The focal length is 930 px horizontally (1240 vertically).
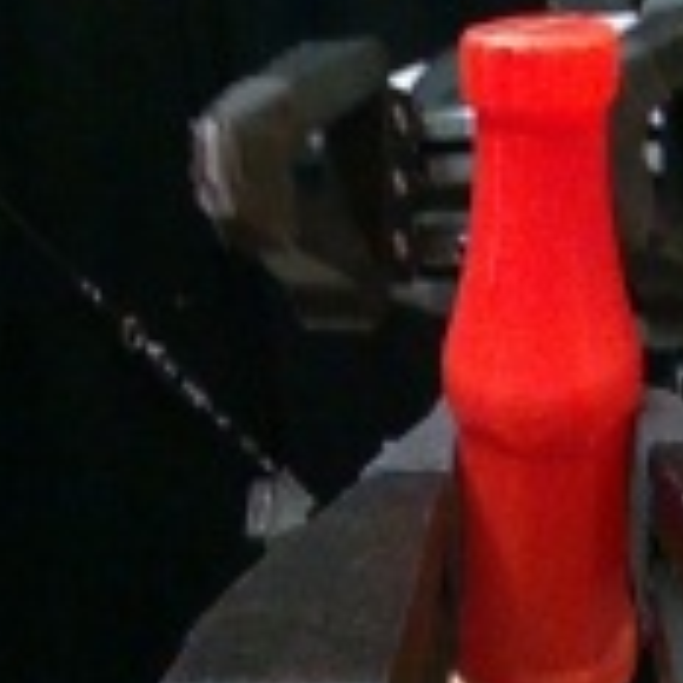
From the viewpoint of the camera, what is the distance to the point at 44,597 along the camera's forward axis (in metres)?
0.58

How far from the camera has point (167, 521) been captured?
672mm

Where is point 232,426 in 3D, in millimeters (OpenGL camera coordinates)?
(-80, -48, -727)

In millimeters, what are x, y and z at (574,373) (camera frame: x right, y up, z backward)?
(27, -3, -106)

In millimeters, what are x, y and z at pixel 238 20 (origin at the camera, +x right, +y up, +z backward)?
(-73, 175, -682)

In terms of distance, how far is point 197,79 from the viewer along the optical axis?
68.6cm

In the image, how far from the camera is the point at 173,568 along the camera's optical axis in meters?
0.68

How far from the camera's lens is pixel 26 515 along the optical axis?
56.6 centimetres

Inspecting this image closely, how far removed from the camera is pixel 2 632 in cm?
55.1

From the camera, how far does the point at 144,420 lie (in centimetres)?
65.1

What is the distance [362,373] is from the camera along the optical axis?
742mm

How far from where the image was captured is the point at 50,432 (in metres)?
0.58

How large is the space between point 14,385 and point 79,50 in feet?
0.52
